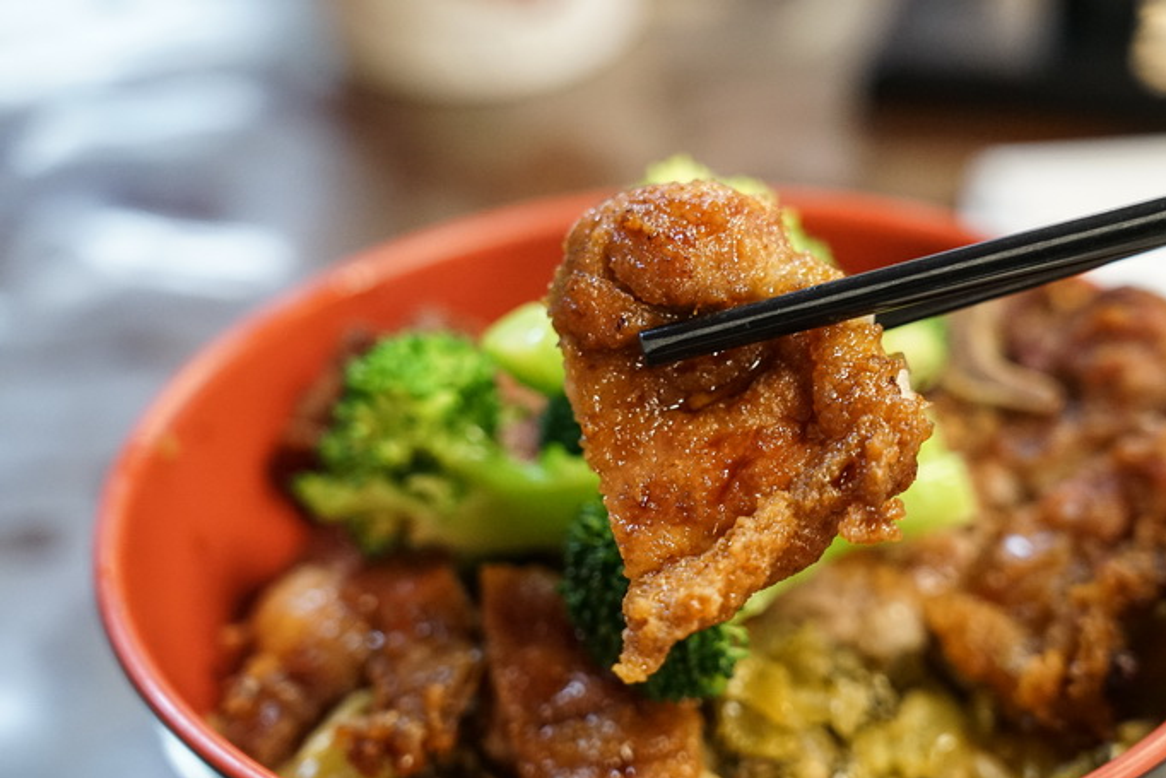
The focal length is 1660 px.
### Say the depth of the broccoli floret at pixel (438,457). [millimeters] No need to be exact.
249 millimetres

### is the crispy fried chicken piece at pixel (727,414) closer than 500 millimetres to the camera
Yes

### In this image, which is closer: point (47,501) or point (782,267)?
Point (782,267)

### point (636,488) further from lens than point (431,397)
No

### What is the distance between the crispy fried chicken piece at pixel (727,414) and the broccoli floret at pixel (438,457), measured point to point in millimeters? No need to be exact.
69 millimetres

